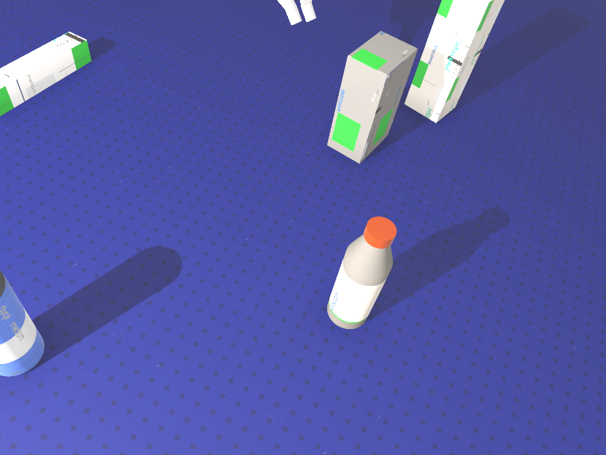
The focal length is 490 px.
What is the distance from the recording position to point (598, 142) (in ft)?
2.944

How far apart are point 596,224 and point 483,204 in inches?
7.09

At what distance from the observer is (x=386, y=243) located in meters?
0.475

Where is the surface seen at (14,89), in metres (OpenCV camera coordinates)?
(-0.430, -0.206, 0.730)

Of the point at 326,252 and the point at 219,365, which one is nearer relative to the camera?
the point at 219,365

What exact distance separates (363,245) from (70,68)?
2.012ft

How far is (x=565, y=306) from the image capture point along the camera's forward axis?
0.654 m

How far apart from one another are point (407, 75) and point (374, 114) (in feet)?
0.292

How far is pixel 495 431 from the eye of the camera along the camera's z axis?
0.536 m

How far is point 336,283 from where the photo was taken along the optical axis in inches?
21.76

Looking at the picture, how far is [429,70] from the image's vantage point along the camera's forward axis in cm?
81.7

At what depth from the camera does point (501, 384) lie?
571 mm

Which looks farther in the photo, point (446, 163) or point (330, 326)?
point (446, 163)

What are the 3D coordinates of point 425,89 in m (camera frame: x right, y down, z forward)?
(0.210, -0.236, 0.843)

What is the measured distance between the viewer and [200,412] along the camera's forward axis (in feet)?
1.660

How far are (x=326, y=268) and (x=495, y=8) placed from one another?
0.473 metres

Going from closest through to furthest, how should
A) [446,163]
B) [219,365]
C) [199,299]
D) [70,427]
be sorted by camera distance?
1. [70,427]
2. [219,365]
3. [199,299]
4. [446,163]
